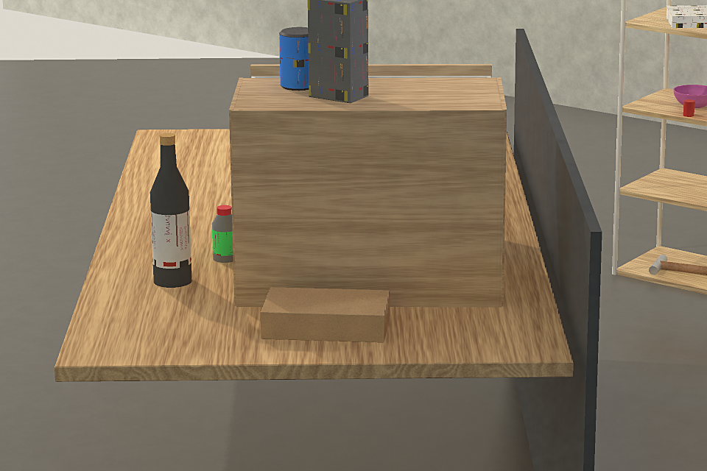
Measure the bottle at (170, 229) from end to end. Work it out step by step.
Actual span ≈ 30.7 cm
Endpoints: (167, 133), (173, 287)
Apparent span = √((173 - 167)² + (287 - 133)²) = 154 px
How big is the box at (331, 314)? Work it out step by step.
Actual span ≈ 23.4 cm
Endpoints: (261, 313), (389, 316)
Apparent span = √((389 - 261)² + (316 - 313)²) = 128 px
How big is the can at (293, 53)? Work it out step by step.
Actual span ≈ 11.9 cm
Endpoints: (293, 27), (293, 90)
Apparent span = 90 - 27 = 63 px
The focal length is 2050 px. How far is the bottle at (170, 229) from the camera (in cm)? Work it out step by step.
Distance from the camera = focal length · actual span / apparent span = 2050 · 30.7 / 154 = 408.7 cm
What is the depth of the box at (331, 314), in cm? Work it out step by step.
Distance from the camera = focal length · actual span / apparent span = 2050 · 23.4 / 128 = 374.8 cm
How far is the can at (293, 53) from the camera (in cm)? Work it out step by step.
Distance from the camera = focal length · actual span / apparent span = 2050 · 11.9 / 63 = 387.2 cm
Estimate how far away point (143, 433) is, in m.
4.887
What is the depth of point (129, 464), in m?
4.719
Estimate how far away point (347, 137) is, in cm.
381.2
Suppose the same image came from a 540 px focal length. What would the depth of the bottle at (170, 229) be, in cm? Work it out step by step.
Distance from the camera = focal length · actual span / apparent span = 540 · 30.7 / 154 = 107.6 cm
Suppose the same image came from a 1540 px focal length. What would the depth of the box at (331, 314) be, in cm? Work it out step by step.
Distance from the camera = focal length · actual span / apparent span = 1540 · 23.4 / 128 = 281.5 cm
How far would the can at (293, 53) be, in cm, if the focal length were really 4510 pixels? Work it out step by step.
Distance from the camera = focal length · actual span / apparent span = 4510 · 11.9 / 63 = 851.9 cm
